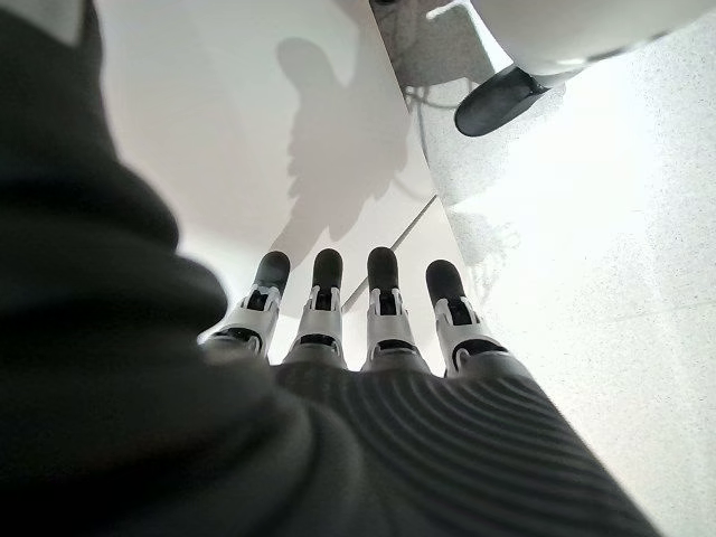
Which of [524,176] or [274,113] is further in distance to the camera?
[524,176]

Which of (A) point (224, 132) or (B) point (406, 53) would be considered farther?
(B) point (406, 53)

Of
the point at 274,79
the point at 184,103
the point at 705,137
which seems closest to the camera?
the point at 184,103

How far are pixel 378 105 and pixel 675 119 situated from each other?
40.7 cm

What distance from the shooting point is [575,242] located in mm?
542

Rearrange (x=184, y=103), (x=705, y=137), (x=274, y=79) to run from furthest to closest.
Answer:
(x=705, y=137)
(x=274, y=79)
(x=184, y=103)

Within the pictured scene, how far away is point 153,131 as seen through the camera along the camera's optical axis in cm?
15.5

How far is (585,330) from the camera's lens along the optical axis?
572 millimetres

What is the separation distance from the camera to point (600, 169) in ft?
1.630

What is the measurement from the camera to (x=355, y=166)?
326 millimetres

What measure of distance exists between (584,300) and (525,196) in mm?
203

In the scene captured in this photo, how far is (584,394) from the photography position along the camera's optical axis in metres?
0.604

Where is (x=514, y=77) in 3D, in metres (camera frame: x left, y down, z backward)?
(-0.243, -0.257, -0.438)

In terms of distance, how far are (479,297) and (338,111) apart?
470 millimetres

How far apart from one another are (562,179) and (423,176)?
0.228 metres

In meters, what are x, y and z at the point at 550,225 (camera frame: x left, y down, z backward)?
(-0.365, -0.077, -0.550)

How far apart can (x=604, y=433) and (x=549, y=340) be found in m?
0.204

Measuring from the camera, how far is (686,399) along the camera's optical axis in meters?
0.530

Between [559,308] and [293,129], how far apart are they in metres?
0.566

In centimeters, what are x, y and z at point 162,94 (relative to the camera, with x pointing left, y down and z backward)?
(8.2, -8.7, -16.2)

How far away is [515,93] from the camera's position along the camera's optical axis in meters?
0.444

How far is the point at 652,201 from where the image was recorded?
18.82 inches
